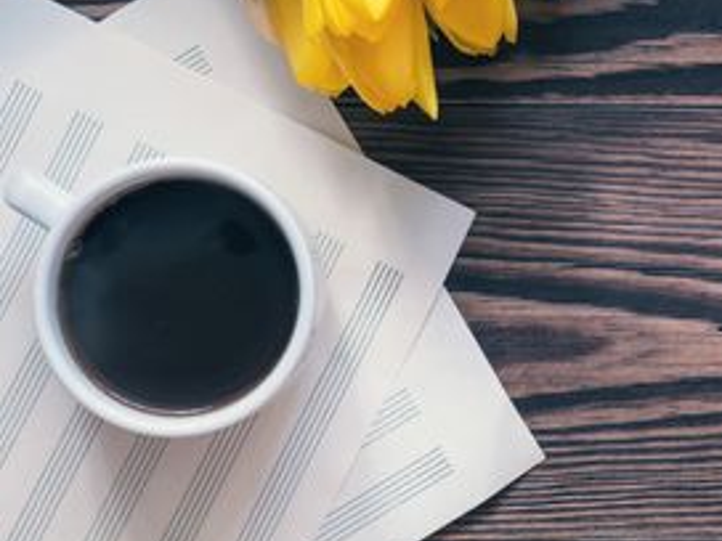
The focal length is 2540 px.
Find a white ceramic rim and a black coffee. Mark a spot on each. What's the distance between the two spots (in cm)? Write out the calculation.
White ceramic rim: at (94, 388), depth: about 82.1 cm
Black coffee: at (179, 295), depth: about 83.7 cm
Difference in the image plane: about 3.8 cm
Depth difference = 83.7 - 82.1 = 1.6 cm
Total distance = sqrt(difference in the image plane^2 + depth difference^2) = sqrt(3.8^2 + 1.6^2) = 4.1 cm
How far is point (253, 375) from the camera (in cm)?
83.7
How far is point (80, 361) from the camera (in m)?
0.824
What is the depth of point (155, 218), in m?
0.833
